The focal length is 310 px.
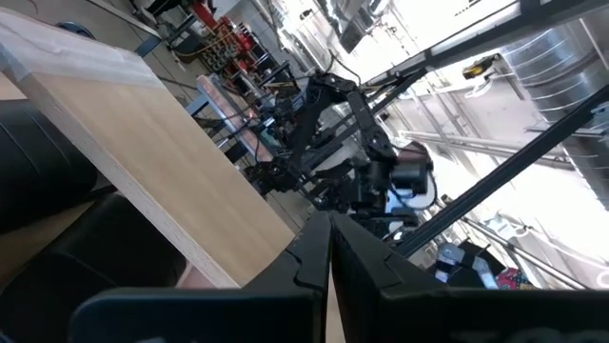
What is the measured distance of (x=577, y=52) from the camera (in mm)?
2325

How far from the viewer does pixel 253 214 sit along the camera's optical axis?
1.119 ft

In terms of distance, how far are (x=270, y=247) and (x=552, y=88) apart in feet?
10.289

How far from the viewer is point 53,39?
0.148 m

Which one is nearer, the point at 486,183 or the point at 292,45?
the point at 486,183

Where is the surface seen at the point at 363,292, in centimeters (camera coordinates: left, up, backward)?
(-1.3, -2.6, -6.7)

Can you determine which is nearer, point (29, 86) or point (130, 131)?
point (29, 86)

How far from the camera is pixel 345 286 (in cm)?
8.2

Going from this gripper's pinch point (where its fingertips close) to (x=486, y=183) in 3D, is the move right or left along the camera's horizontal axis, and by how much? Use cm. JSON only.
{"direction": "right", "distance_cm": 42.3}

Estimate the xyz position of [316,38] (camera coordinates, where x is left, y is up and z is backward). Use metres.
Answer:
(-0.173, 2.387, -5.428)

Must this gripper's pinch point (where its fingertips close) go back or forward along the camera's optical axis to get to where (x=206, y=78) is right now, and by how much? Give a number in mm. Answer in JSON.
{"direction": "forward", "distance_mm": 1812}

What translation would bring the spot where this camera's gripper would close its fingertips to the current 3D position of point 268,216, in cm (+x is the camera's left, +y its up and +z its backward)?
(5.8, -3.5, -27.9)

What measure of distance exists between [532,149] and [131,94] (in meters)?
0.864

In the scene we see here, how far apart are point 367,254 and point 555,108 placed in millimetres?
3345

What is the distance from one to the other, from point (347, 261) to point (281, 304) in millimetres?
47

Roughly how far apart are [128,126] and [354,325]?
6.34 inches

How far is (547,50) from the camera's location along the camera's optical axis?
7.853 feet

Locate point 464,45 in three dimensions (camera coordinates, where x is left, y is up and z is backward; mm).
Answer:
(-1241, 1007, -2395)

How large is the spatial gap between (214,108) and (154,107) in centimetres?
182.5

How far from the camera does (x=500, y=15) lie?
1914 mm

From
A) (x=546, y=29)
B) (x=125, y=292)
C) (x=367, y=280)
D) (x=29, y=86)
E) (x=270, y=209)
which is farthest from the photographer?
(x=546, y=29)

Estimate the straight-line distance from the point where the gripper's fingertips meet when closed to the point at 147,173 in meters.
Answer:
0.106

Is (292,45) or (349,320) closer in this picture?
(349,320)

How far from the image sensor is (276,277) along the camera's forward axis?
6.1cm

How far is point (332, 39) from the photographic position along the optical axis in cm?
543.7

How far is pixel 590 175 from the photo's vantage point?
8.766 ft

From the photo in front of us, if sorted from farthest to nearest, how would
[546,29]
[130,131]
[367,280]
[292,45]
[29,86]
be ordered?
[292,45] > [546,29] > [130,131] > [29,86] > [367,280]
